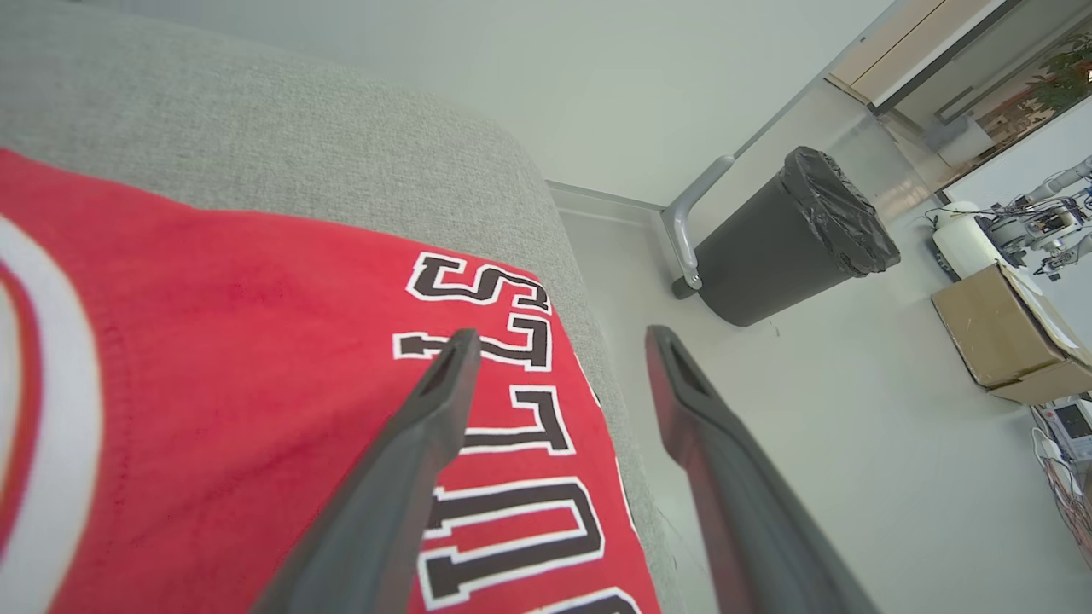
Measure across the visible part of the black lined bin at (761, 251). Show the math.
True size ≈ 34.8 cm
Edge pixels: (702, 285), (863, 196)
Apparent size = √((863 - 702)² + (285 - 196)²) = 184 px
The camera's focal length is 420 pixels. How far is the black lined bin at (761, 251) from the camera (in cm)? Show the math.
Depth = focal length × true size / apparent size = 420 × 34.8 / 184 = 79.4 cm
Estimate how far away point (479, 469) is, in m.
0.123
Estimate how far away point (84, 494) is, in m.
0.074
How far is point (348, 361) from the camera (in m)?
0.117
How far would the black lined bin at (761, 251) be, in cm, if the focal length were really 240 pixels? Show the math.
Depth = focal length × true size / apparent size = 240 × 34.8 / 184 = 45.4 cm
